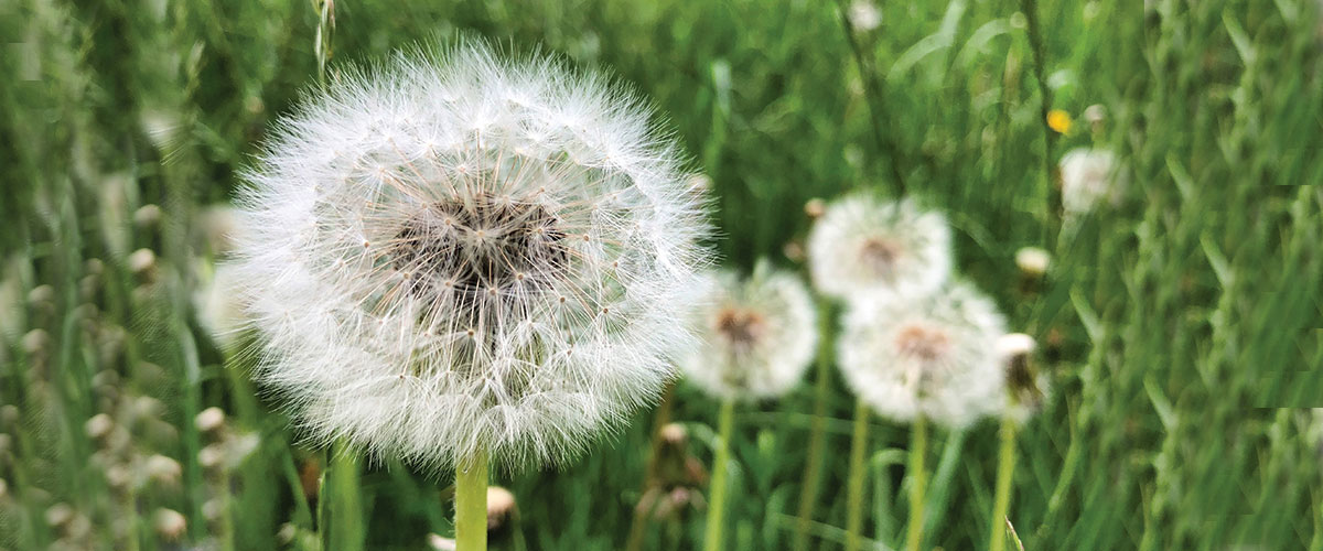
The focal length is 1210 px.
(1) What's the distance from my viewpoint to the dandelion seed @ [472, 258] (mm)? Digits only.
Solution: 113
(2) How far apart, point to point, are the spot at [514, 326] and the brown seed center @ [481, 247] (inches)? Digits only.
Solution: 0.3
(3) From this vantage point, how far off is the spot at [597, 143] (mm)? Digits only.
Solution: 129
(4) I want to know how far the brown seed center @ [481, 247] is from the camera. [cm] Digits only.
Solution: 11.4
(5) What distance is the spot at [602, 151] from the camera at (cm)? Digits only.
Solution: 12.9
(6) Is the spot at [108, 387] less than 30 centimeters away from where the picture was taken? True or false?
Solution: True.
